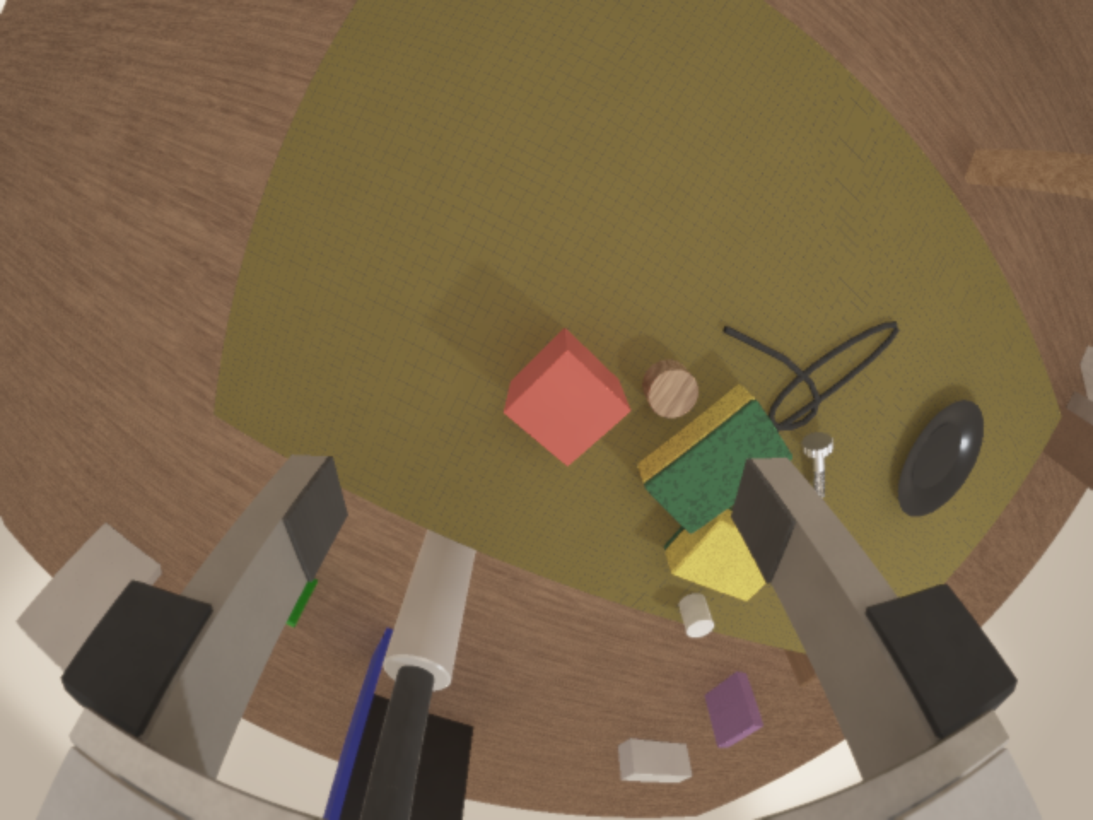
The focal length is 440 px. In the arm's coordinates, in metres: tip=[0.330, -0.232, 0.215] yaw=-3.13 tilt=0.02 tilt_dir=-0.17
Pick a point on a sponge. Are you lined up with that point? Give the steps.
Sponge: at (711, 458)
Where the gripper would land: (546, 294)
Error right in the picture ~ 0.127 m
Error up in the picture ~ -0.113 m
Picture right, in the arm's axes = (cos(yaw), sin(yaw)) = (cos(-3.13), sin(-3.13)) = (-1.000, -0.012)
Picture up, in the arm's axes = (-sin(yaw), cos(yaw)) = (0.012, -1.000)
Move = error right * picture right + error up * picture up = 0.127 * (-1.000, -0.012) + (-0.113) * (0.012, -1.000) = (-0.128, 0.111) m
Goal = tip + move = (0.330, -0.232) + (-0.128, 0.111) = (0.202, -0.121) m
Distance to move = sqrt((-0.128)**2 + 0.111**2) = 0.169 m
Lined up (within 0.02 m)? 0.169 >= 0.02, so no
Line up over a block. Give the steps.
Block: at (566, 398)
Where the gripper would land: (546, 294)
Error right in the picture ~ 0.012 m
Error up in the picture ~ -0.056 m
Picture right, in the arm's axes = (cos(yaw), sin(yaw)) = (cos(-3.13), sin(-3.13)) = (-1.000, -0.012)
Picture up, in the arm's axes = (-sin(yaw), cos(yaw)) = (0.012, -1.000)
Move = error right * picture right + error up * picture up = 0.012 * (-1.000, -0.012) + (-0.056) * (0.012, -1.000) = (-0.013, 0.056) m
Goal = tip + move = (0.330, -0.232) + (-0.013, 0.056) = (0.317, -0.176) m
Distance to move = sqrt((-0.013)**2 + 0.056**2) = 0.057 m
Lined up to begin with (within 0.02 m)? 0.057 >= 0.02, so no
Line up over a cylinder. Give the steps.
Cylinder: at (670, 388)
Where the gripper would land: (546, 294)
Error right in the picture ~ 0.089 m
Error up in the picture ~ -0.061 m
Picture right, in the arm's axes = (cos(yaw), sin(yaw)) = (cos(-3.13), sin(-3.13)) = (-1.000, -0.012)
Picture up, in the arm's axes = (-sin(yaw), cos(yaw)) = (0.012, -1.000)
Move = error right * picture right + error up * picture up = 0.089 * (-1.000, -0.012) + (-0.061) * (0.012, -1.000) = (-0.090, 0.060) m
Goal = tip + move = (0.330, -0.232) + (-0.090, 0.060) = (0.240, -0.172) m
Distance to move = sqrt((-0.090)**2 + 0.060**2) = 0.108 m
Lined up to begin with (within 0.02 m)? 0.108 >= 0.02, so no
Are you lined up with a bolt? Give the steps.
Bolt: at (818, 448)
Where the gripper would land: (546, 294)
Error right in the picture ~ 0.235 m
Error up in the picture ~ -0.112 m
Picture right, in the arm's axes = (cos(yaw), sin(yaw)) = (cos(-3.13), sin(-3.13)) = (-1.000, -0.012)
Picture up, in the arm's axes = (-sin(yaw), cos(yaw)) = (0.012, -1.000)
Move = error right * picture right + error up * picture up = 0.235 * (-1.000, -0.012) + (-0.112) * (0.012, -1.000) = (-0.236, 0.109) m
Goal = tip + move = (0.330, -0.232) + (-0.236, 0.109) = (0.094, -0.123) m
Distance to move = sqrt((-0.236)**2 + 0.109**2) = 0.260 m
Lined up (within 0.02 m)? 0.260 >= 0.02, so no
